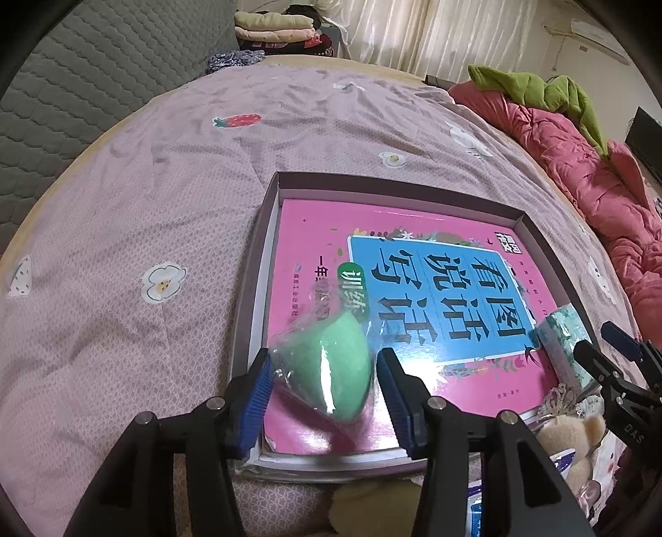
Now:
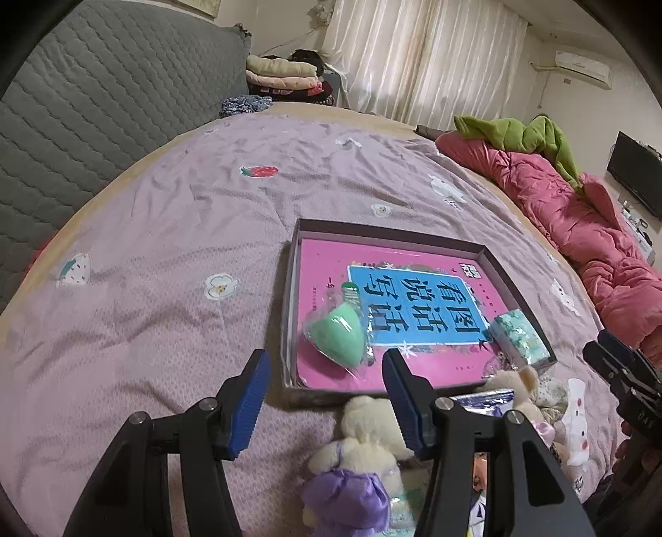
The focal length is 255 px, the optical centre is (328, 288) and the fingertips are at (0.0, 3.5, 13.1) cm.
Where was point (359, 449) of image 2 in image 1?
out of view
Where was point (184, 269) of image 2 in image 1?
[122, 260]
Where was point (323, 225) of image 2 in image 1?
[314, 179]
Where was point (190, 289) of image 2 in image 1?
[122, 291]
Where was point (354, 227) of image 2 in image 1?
[357, 180]
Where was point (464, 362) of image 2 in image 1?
[508, 385]
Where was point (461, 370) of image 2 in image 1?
[504, 398]
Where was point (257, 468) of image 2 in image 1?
out of view
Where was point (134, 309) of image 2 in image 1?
[67, 324]
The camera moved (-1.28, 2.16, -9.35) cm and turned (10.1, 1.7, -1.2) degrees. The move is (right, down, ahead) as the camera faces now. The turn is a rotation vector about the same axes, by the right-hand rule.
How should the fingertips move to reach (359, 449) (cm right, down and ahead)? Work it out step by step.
Match in image 1: out of view, so can't triangulate
Depth by eye ≈ 13.2 cm
Right of the camera ≈ 1.9 cm
Down from the camera ≈ 9.8 cm
Offset = (right, down, depth) − fingertips = (1.9, 9.8, 13.2) − (0.0, 3.5, 13.1) = (1.9, 6.3, 0.1) cm
Would closing now pinch that exact spot? no
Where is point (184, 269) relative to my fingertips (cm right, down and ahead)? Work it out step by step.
Match in image 1: (122, 260)
Lens distortion: too large to triangulate
Depth by eye ≈ 24.1 cm
Right of the camera ≈ -15.4 cm
Down from the camera ≈ -2.1 cm
Offset = (right, down, depth) − fingertips = (-15.4, -2.1, 24.1) − (0.0, 3.5, 13.1) = (-15.4, -5.6, 11.0) cm
Would closing now pinch that exact spot? no
